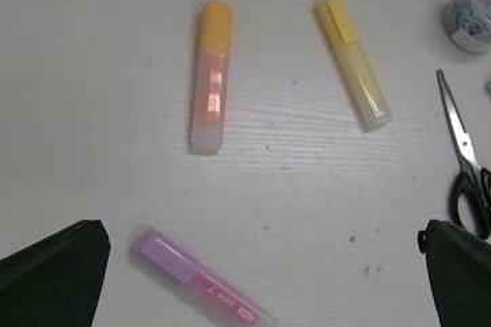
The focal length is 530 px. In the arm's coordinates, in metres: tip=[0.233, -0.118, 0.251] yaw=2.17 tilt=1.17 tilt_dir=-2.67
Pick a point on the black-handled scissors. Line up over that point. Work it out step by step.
Black-handled scissors: pixel (476, 185)
Going straight down, the gripper lands at: (180, 280)
Offset right in the picture ≈ 0.250 m
Offset up in the picture ≈ 0.085 m
Picture right, in the arm's axes = (cos(yaw), sin(yaw)) = (cos(2.17), sin(2.17)) = (-0.564, 0.826)
Picture up, in the arm's axes = (-sin(yaw), cos(yaw)) = (-0.826, -0.564)
Move = offset right × picture right + offset up × picture up = 0.250 × (-0.564, 0.826) + 0.085 × (-0.826, -0.564) = (-0.211, 0.159) m
Target = tip + move = (0.233, -0.118) + (-0.211, 0.159) = (0.022, 0.041) m
Distance to move = √((-0.211)² + 0.159²) = 0.264 m
Already lined up (within 0.02 m)? 0.264 ≥ 0.02, so no
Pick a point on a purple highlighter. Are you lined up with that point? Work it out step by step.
Purple highlighter: pixel (244, 318)
Going straight down, the gripper lands at: (180, 280)
Offset right in the picture ≈ 0.046 m
Offset up in the picture ≈ -0.025 m
Picture right, in the arm's axes = (cos(yaw), sin(yaw)) = (cos(2.17), sin(2.17)) = (-0.564, 0.826)
Picture up, in the arm's axes = (-sin(yaw), cos(yaw)) = (-0.826, -0.564)
Move = offset right × picture right + offset up × picture up = 0.046 × (-0.564, 0.826) + (-0.025) × (-0.826, -0.564) = (-0.005, 0.052) m
Target = tip + move = (0.233, -0.118) + (-0.005, 0.052) = (0.228, -0.066) m
Distance to move = √((-0.005)² + 0.052²) = 0.052 m
Lined up (within 0.02 m)? 0.052 ≥ 0.02, so no
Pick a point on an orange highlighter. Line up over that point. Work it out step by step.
Orange highlighter: pixel (217, 19)
Going straight down, the gripper lands at: (180, 280)
Offset right in the picture ≈ 0.018 m
Offset up in the picture ≈ 0.196 m
Picture right, in the arm's axes = (cos(yaw), sin(yaw)) = (cos(2.17), sin(2.17)) = (-0.564, 0.826)
Picture up, in the arm's axes = (-sin(yaw), cos(yaw)) = (-0.826, -0.564)
Move = offset right × picture right + offset up × picture up = 0.018 × (-0.564, 0.826) + 0.196 × (-0.826, -0.564) = (-0.172, -0.096) m
Target = tip + move = (0.233, -0.118) + (-0.172, -0.096) = (0.061, -0.214) m
Distance to move = √((-0.172)² + (-0.096)²) = 0.197 m
Already lined up (within 0.02 m)? 0.197 ≥ 0.02, so no
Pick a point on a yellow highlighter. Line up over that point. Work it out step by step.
Yellow highlighter: pixel (331, 10)
Going straight down, the gripper lands at: (180, 280)
Offset right in the picture ≈ 0.113 m
Offset up in the picture ≈ 0.222 m
Picture right, in the arm's axes = (cos(yaw), sin(yaw)) = (cos(2.17), sin(2.17)) = (-0.564, 0.826)
Picture up, in the arm's axes = (-sin(yaw), cos(yaw)) = (-0.826, -0.564)
Move = offset right × picture right + offset up × picture up = 0.113 × (-0.564, 0.826) + 0.222 × (-0.826, -0.564) = (-0.247, -0.032) m
Target = tip + move = (0.233, -0.118) + (-0.247, -0.032) = (-0.014, -0.150) m
Distance to move = √((-0.247)² + (-0.032)²) = 0.249 m
Already lined up (within 0.02 m)? 0.249 ≥ 0.02, so no
